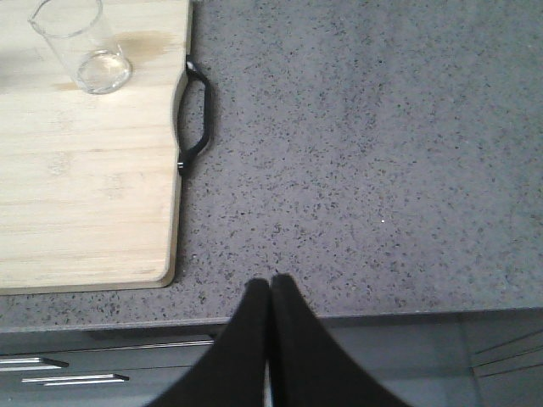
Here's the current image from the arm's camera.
The range from the camera to the point at (261, 14) is 40 cm.
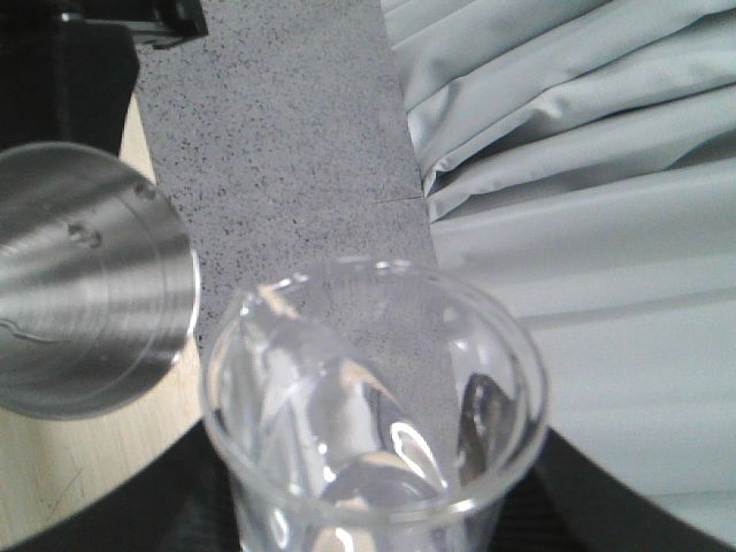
The range from the camera to the point at (170, 270) is 11 cm.
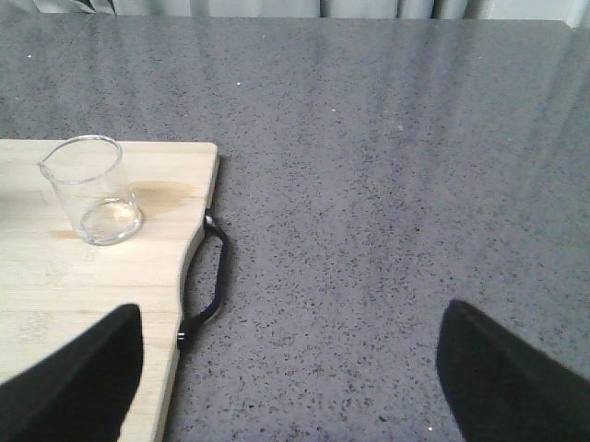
The range from the camera to the point at (545, 300) is 31 cm.
